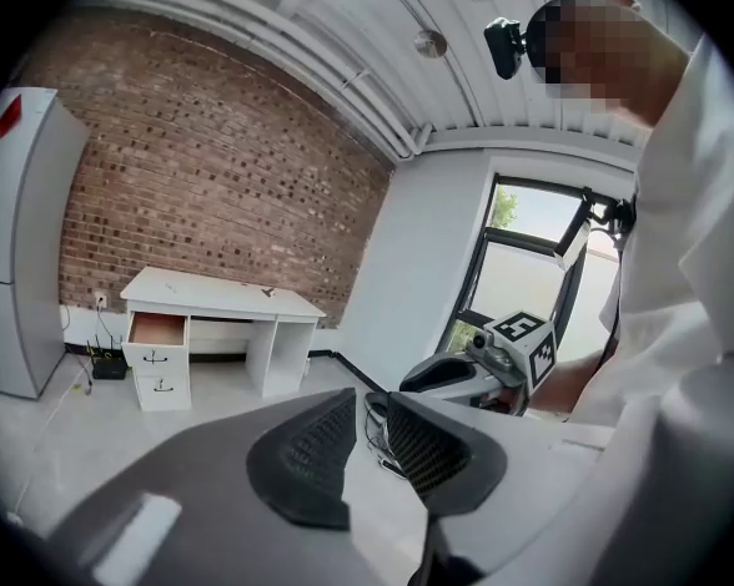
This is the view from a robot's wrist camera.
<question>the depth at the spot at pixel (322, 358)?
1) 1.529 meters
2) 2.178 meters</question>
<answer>2</answer>
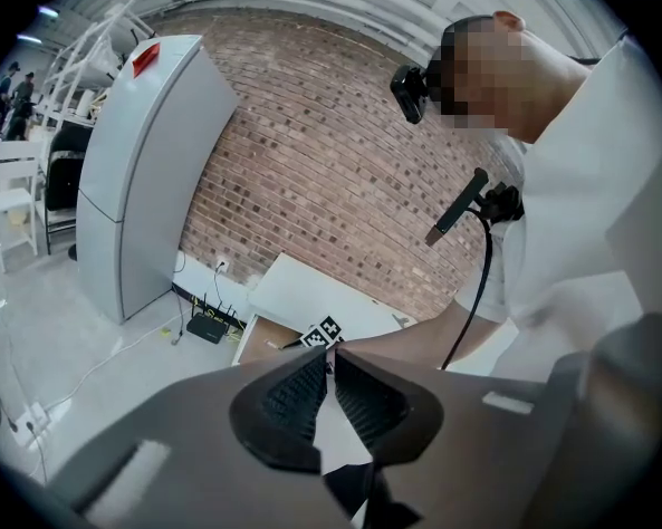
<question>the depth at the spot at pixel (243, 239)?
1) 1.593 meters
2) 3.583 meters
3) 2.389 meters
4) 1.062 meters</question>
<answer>4</answer>
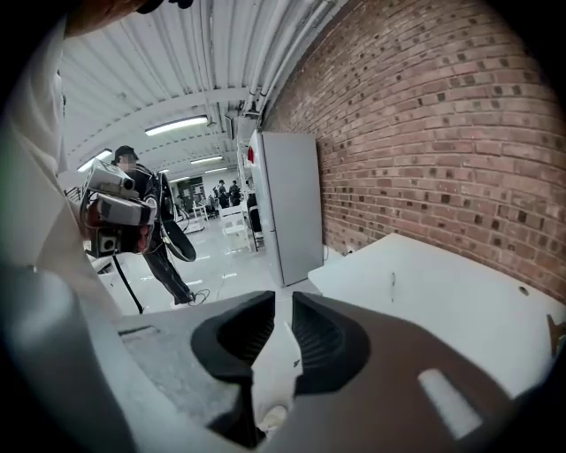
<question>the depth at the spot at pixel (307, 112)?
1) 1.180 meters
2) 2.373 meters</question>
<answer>1</answer>
